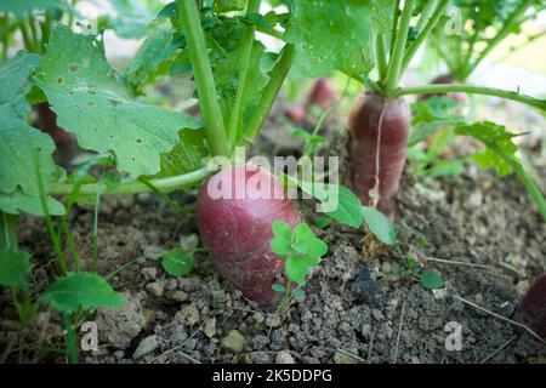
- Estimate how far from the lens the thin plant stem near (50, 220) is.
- That's 30.8 centimeters.
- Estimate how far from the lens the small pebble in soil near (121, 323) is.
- That's 32.9 centimeters.
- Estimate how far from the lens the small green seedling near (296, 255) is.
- That's 32.0 centimeters.
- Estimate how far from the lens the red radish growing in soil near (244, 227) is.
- That's 34.2 centimeters.
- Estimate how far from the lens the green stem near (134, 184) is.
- That's 35.0 centimeters.
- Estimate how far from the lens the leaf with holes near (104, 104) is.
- That's 33.9 centimeters.
